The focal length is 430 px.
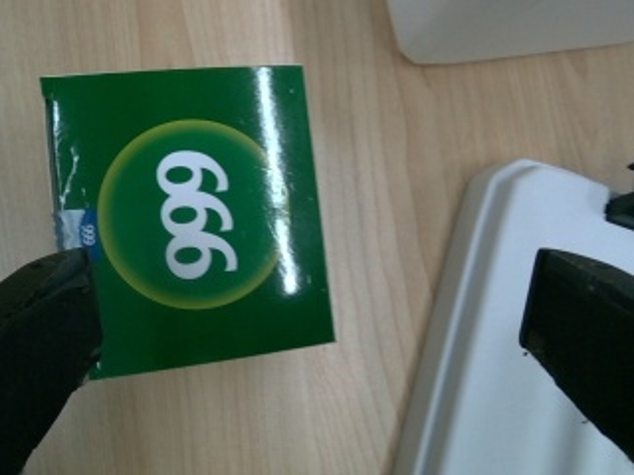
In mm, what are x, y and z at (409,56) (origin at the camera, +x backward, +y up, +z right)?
(-215, 89, 44)

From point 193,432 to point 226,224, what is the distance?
11.7 cm

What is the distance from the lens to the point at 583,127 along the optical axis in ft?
0.82

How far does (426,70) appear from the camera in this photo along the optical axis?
22.6 cm

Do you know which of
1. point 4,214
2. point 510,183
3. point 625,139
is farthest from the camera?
point 625,139

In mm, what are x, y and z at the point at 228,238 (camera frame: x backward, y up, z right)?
(-122, 0, -26)

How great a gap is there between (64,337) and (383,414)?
176 mm

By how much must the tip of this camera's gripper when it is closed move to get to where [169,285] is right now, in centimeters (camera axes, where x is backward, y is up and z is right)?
(-0.5, -0.7, -3.9)

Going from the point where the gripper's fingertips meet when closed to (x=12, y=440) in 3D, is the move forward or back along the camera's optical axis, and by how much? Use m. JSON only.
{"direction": "back", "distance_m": 0.055}

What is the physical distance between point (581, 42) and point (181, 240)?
229mm

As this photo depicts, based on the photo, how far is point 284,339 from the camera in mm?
125

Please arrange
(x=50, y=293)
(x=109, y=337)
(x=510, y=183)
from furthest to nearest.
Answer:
(x=510, y=183) > (x=109, y=337) > (x=50, y=293)

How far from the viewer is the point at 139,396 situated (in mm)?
183

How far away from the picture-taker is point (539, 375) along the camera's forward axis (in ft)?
0.67

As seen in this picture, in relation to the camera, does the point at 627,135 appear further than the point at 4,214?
Yes

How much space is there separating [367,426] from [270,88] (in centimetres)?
16.4

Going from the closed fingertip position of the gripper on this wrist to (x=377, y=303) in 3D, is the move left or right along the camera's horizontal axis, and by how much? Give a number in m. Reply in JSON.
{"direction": "right", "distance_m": 0.031}

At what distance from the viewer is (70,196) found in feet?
0.37

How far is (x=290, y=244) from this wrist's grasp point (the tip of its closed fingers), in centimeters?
1.6

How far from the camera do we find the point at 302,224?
12.8cm

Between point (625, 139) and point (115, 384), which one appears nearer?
point (115, 384)

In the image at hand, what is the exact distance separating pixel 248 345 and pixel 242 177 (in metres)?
0.05

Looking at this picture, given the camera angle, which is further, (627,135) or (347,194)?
(627,135)

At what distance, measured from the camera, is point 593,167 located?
0.25m

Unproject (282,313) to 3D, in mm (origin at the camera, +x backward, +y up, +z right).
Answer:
(-126, -22, -10)

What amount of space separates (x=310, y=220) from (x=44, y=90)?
0.08 m

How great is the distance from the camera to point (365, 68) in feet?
0.71
